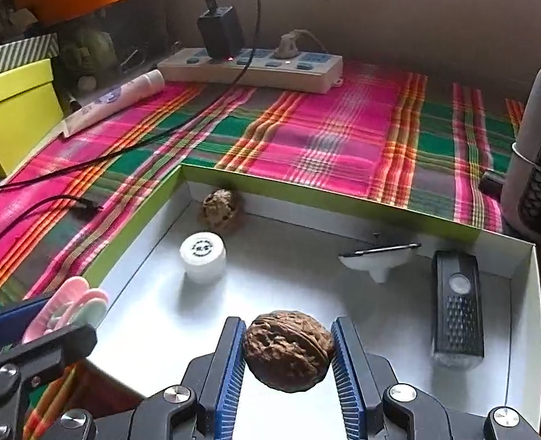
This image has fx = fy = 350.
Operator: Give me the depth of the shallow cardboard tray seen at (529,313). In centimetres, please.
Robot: 14.3
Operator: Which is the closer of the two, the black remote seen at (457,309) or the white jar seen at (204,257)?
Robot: black remote
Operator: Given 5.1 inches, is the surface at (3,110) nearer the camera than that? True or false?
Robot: false
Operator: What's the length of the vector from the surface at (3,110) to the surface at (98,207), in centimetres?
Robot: 23.2
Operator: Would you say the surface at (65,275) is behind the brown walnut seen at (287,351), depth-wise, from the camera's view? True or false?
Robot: true
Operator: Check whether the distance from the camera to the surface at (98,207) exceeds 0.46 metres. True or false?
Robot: false
